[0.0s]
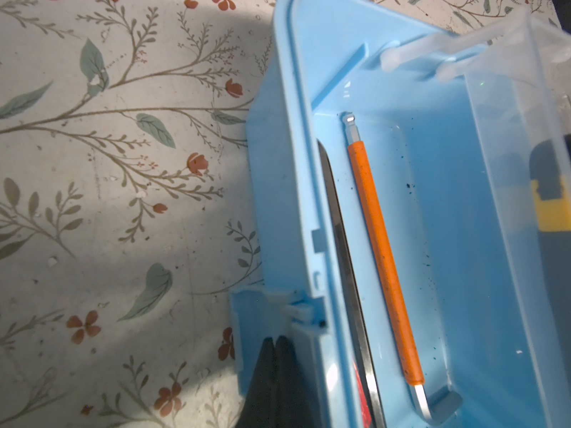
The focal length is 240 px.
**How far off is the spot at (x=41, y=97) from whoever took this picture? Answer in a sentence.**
It's 10.8 cm away.

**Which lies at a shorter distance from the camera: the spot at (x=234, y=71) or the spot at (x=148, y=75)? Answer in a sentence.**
The spot at (x=148, y=75) is the nearer one.

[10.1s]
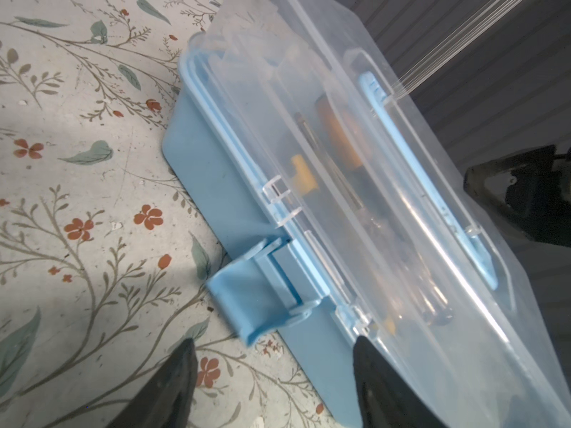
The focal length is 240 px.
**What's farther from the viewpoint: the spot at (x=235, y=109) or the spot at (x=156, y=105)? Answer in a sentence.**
The more distant is the spot at (x=156, y=105).

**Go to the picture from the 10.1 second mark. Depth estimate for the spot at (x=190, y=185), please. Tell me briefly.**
Approximately 16.8 cm.

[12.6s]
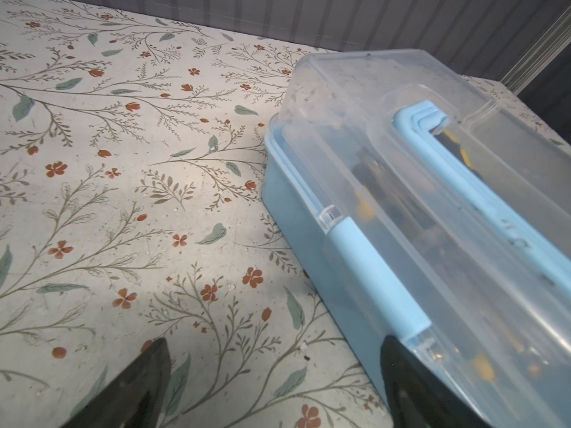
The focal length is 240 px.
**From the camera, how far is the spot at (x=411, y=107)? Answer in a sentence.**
The camera is 14.3 cm from the spot at (x=411, y=107).

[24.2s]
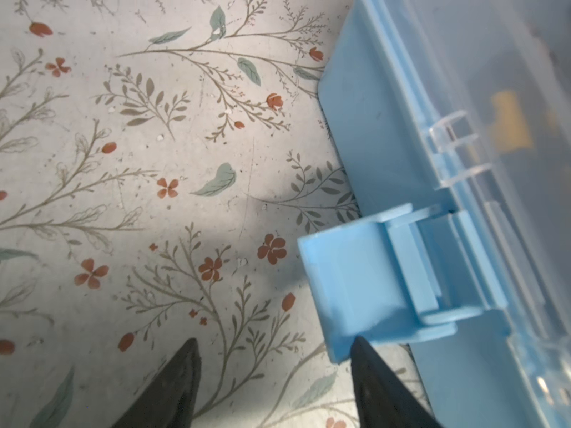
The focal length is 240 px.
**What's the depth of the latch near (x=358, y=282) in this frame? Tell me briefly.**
9.8 cm.

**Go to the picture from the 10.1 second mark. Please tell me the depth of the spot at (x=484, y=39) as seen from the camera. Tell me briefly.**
About 63.3 cm.

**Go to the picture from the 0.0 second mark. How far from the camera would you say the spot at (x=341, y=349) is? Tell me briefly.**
7.3 cm.

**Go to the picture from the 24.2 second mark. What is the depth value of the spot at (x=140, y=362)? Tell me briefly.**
Somewhere near 11.3 cm.

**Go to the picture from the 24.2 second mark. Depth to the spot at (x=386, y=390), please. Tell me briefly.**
6.9 cm, roughly.

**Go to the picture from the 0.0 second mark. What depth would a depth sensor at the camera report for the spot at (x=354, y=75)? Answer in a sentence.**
I'd say 13.9 cm.

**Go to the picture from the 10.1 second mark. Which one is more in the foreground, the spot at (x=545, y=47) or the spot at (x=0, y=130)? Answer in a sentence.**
Pretty sure it's the spot at (x=0, y=130).

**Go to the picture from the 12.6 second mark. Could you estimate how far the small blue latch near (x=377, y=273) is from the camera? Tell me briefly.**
Close to 11.2 cm.

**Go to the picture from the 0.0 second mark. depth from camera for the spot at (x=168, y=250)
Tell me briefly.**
About 12.0 cm from the camera.

